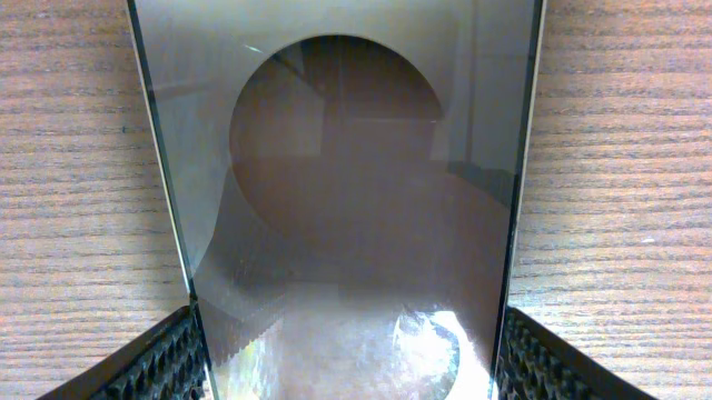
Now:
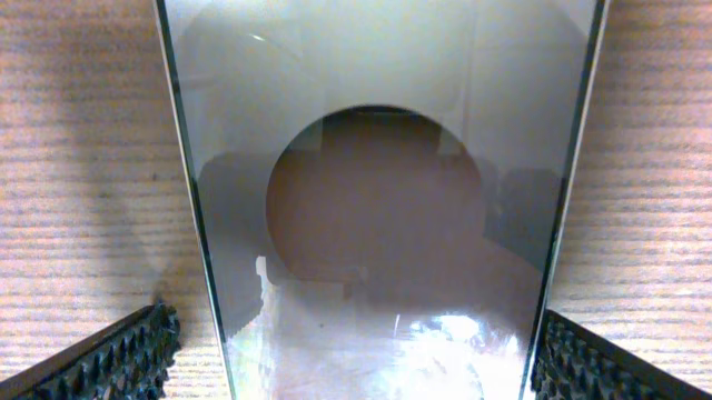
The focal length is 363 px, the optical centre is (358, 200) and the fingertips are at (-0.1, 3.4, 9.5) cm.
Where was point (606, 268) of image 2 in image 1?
[574, 217]
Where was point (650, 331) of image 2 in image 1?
[618, 281]
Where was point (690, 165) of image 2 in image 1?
[647, 110]
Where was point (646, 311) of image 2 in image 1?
[614, 261]
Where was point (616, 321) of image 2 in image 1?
[586, 272]
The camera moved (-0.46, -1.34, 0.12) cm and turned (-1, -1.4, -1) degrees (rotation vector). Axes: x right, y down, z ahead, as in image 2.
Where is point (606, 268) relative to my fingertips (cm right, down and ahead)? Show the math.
Match in image 1: (574, 217)
Lens distortion: small
With the camera's turn undone = (574, 217) rotated by (1, 1.4, 1) degrees = (586, 215)
Parallax in y = 215 - 268 = -53 px
Pixels from centre = 215 - 200 = 15 px
Depth = (focal length * move down - pixels from centre * move ahead) / parallax = (363 * (-1.34) - 15 * 0.12) / (-53) = (-486.42 - 1.8) / (-53) = -488.22 / (-53) = 9.2 cm
Right of the camera = (x - centre x) * depth / focal length = (606 - 358) * 9.2 / 363 = 6.3 cm
Down from the camera = (y - centre y) * depth / focal length = (268 - 200) * 9.2 / 363 = 1.7 cm
From the fingertips = (right, down, depth) - fingertips = (6.3, 1.7, 9.2) - (-0.1, 3.4, 9.5) = (6.4, -1.7, -0.3) cm
Between the fingers? no
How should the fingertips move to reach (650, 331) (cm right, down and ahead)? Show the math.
Match in image 1: (618, 281)
Lens distortion: small
With the camera's turn undone = (618, 281) rotated by (1, 1.4, 1) degrees = (629, 280)
Parallax in y = 280 - 331 = -51 px
Pixels from centre = 280 - 200 = 80 px
Depth = (focal length * move down - pixels from centre * move ahead) / parallax = (363 * (-1.34) - 80 * 0.12) / (-51) = (-486.42 - 9.6) / (-51) = -496.02 / (-51) = 9.7 cm
Right of the camera = (x - centre x) * depth / focal length = (650 - 358) * 9.7 / 363 = 7.8 cm
Down from the camera = (y - centre y) * depth / focal length = (331 - 200) * 9.7 / 363 = 3.5 cm
From the fingertips = (right, down, depth) - fingertips = (7.8, 3.5, 9.7) - (-0.1, 3.4, 9.5) = (7.9, 0.1, 0.2) cm
Between the fingers? no
